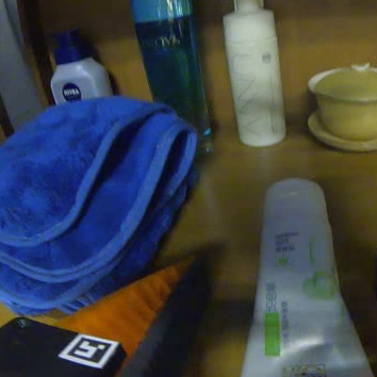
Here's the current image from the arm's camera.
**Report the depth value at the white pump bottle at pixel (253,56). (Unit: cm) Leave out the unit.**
26.1

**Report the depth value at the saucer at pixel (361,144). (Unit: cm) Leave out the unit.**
26.4

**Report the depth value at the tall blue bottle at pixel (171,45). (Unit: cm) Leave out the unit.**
26.3

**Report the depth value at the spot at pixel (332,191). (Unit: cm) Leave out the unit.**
24.0

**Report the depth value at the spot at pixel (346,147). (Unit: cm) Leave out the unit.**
26.8

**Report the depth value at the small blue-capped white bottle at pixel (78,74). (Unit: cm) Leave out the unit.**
31.4

